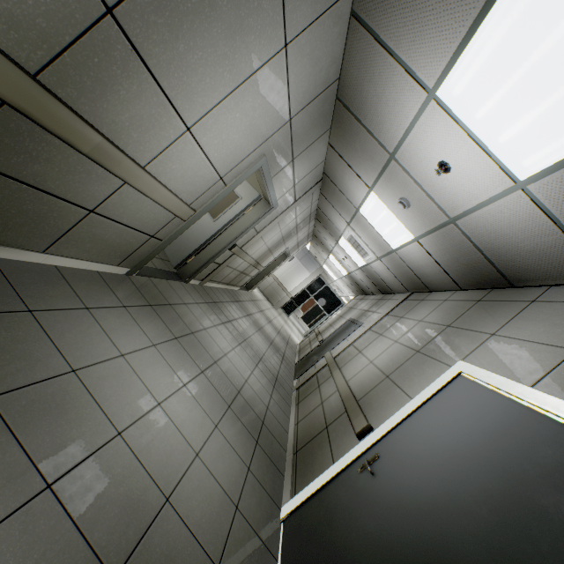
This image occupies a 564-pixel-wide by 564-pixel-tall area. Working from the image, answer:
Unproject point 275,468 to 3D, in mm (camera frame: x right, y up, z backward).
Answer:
(-73, -2059, -3115)

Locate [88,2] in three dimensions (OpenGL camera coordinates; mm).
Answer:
(-846, 1224, -1233)

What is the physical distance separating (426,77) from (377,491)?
124 inches

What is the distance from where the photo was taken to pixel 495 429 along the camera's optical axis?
1.77m

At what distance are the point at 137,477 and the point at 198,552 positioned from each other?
0.57 metres

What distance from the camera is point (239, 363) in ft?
14.8

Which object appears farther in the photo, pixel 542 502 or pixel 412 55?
pixel 412 55

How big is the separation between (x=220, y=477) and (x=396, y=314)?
14.2 feet

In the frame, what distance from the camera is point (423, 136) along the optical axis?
2.66 m

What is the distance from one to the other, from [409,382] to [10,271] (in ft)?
11.8

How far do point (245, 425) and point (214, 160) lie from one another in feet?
9.47

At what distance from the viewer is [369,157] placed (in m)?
3.67

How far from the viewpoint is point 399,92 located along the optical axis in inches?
99.7

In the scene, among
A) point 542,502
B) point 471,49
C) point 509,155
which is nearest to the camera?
point 542,502

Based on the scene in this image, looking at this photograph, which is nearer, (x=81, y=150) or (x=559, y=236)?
(x=81, y=150)

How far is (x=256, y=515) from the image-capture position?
2.32 metres

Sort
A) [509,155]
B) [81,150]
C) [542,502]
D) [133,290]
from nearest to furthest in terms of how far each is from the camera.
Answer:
[542,502] → [81,150] → [509,155] → [133,290]

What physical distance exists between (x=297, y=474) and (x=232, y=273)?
15.8 ft

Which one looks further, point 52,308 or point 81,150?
point 52,308

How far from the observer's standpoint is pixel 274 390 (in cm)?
503

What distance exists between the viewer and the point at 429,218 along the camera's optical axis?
11.5 feet

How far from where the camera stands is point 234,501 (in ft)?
7.26

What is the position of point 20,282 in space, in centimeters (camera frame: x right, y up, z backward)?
(-182, 0, -197)
